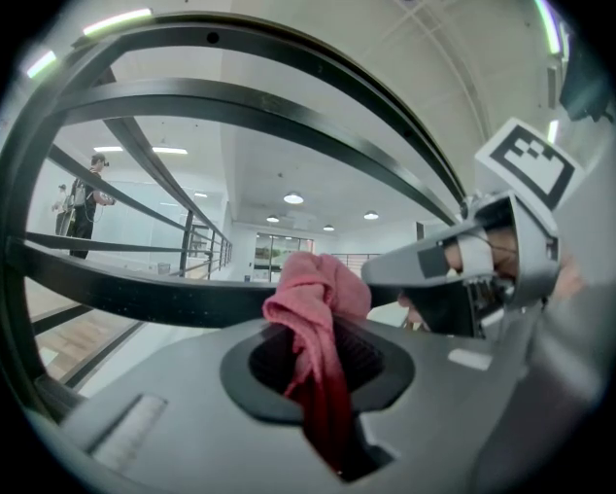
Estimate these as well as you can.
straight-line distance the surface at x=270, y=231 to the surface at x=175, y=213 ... 4.52 meters
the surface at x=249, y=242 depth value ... 6.89 meters
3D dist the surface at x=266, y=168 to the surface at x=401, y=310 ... 4.58 meters
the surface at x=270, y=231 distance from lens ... 7.37 meters
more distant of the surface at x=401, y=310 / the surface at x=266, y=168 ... the surface at x=266, y=168
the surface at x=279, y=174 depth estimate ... 3.67 meters
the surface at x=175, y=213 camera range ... 3.23 meters
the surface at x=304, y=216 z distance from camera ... 6.43 meters
